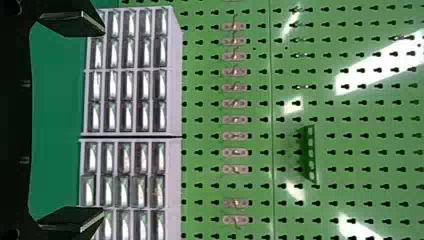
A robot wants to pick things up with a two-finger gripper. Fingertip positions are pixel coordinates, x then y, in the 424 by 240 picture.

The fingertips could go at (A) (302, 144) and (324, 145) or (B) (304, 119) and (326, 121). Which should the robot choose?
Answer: A

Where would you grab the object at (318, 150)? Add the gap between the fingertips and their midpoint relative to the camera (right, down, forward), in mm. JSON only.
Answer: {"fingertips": [[301, 147], [326, 161]], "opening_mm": 79, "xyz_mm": [281, 90, 599]}

